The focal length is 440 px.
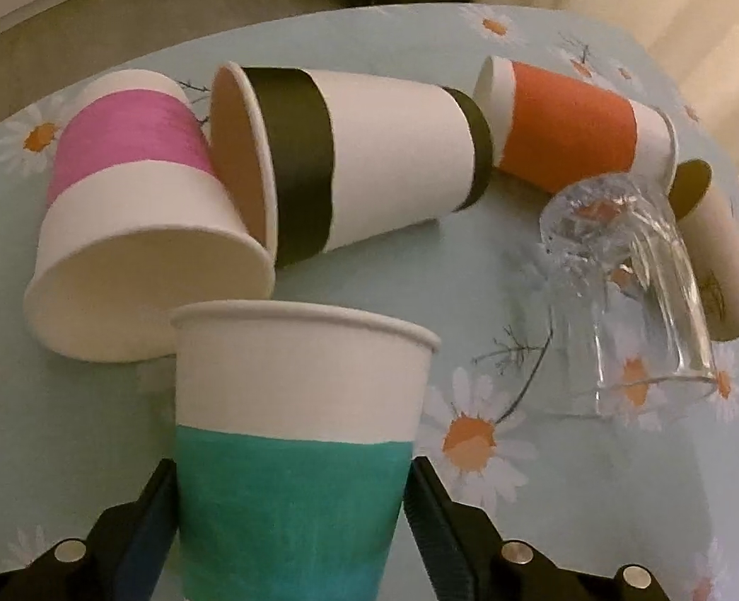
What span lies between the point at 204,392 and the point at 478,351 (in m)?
0.12

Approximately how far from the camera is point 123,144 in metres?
0.10

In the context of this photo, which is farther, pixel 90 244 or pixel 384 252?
pixel 384 252

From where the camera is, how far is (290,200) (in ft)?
0.38

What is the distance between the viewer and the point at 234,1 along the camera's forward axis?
0.86 metres

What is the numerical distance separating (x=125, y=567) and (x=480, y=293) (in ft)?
0.54

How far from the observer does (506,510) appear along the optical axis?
0.516 feet

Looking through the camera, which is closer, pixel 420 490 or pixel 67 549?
pixel 67 549

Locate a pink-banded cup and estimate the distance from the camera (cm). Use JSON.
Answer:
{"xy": [126, 196], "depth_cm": 9.1}

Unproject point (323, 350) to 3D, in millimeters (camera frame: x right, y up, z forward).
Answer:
(-9, -10, 89)

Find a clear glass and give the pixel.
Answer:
[628,281]

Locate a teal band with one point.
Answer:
(295, 486)

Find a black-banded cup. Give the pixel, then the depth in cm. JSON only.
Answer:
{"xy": [352, 161], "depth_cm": 12.3}

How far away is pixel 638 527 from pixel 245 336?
211 millimetres

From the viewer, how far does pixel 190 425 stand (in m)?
0.09

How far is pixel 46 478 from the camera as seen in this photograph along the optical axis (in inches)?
4.69

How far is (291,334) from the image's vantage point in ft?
0.29

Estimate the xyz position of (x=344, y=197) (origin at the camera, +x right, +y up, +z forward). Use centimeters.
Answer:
(-0.7, 3.0, 12.7)

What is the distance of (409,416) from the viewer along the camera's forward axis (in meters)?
0.10

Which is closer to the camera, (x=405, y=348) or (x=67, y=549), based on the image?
(x=67, y=549)

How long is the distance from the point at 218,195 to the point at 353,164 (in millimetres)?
40

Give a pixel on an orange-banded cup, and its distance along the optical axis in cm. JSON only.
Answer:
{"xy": [571, 118], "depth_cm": 16.5}
